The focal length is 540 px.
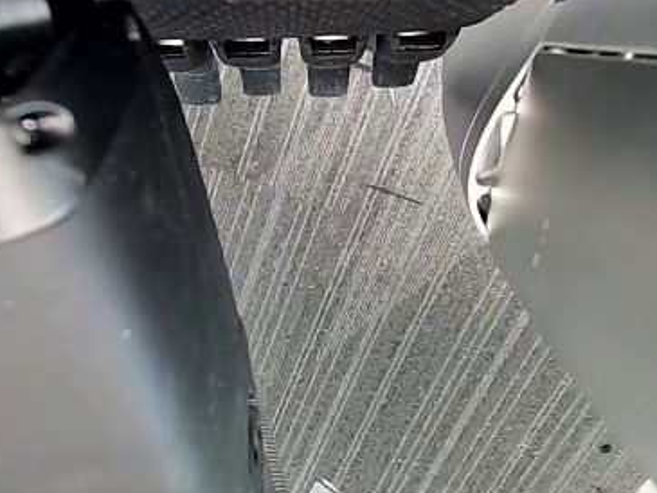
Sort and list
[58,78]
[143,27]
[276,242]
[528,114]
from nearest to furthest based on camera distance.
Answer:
[58,78] → [143,27] → [528,114] → [276,242]

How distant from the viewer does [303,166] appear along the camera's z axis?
67.2 cm

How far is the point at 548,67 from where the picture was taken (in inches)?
3.96

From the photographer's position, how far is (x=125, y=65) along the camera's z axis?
0.056m

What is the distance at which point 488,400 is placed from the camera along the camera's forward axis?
78.8 cm

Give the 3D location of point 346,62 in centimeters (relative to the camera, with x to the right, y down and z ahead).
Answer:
(0.4, -4.2, 12.0)

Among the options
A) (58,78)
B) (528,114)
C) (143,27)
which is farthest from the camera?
(528,114)

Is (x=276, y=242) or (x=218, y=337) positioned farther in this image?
(x=276, y=242)

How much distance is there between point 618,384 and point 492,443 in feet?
2.618

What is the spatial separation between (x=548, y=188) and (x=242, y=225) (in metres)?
0.635

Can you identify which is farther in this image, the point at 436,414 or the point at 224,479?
the point at 436,414

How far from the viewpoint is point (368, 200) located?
684mm

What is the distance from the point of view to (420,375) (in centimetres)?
78.3

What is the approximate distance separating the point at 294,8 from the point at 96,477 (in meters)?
0.066

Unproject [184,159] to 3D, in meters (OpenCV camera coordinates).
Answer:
(-0.019, -0.011, 0.068)

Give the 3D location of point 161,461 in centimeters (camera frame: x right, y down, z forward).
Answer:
(-1.9, 2.4, 6.4)

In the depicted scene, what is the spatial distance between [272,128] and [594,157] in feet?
1.947

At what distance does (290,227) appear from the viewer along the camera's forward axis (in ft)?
2.320

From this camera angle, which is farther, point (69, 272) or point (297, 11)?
point (297, 11)

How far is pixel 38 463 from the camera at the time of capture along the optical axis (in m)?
0.059

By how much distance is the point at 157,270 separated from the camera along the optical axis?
0.057 meters

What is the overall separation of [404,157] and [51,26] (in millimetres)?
626

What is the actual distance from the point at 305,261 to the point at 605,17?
24.73 inches
